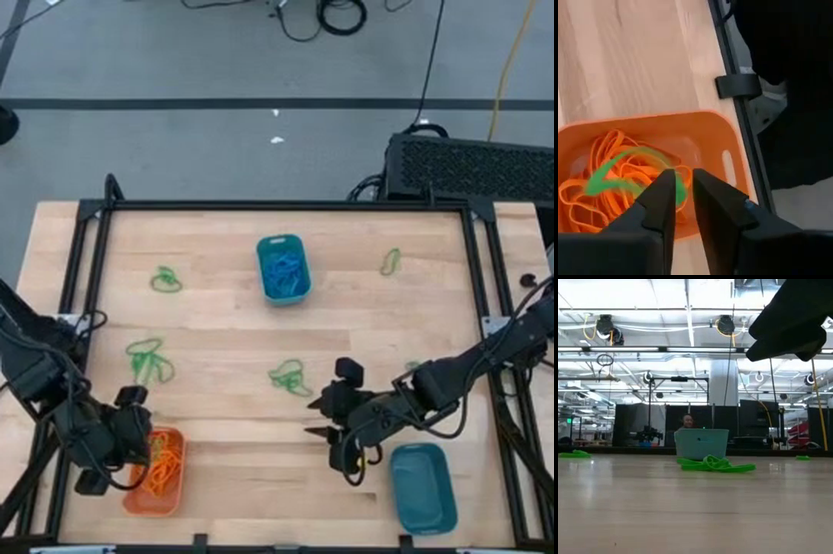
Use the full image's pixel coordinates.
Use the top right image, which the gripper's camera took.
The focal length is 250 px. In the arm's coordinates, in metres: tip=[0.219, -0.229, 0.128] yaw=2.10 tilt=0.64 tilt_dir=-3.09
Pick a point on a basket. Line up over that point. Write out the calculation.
Basket: at (643, 126)
Where the gripper would land: (634, 187)
Error right in the picture ≈ 0.005 m
Error up in the picture ≈ 0.049 m
Picture right, in the arm's axes = (cos(yaw), sin(yaw)) = (cos(2.10), sin(2.10)) = (-0.505, 0.863)
Picture up, in the arm's axes = (-sin(yaw), cos(yaw)) = (-0.863, -0.505)
Move = error right · picture right + error up · picture up = 0.005 · (-0.505, 0.863) + 0.049 · (-0.863, -0.505) = (-0.045, -0.020) m
Target = tip + move = (0.219, -0.229) + (-0.045, -0.020) = (0.174, -0.249) m
Distance to move = √((-0.045)² + (-0.020)²) = 0.049 m
Lined up already (within 0.02 m)? 0.049 ≥ 0.02, so no
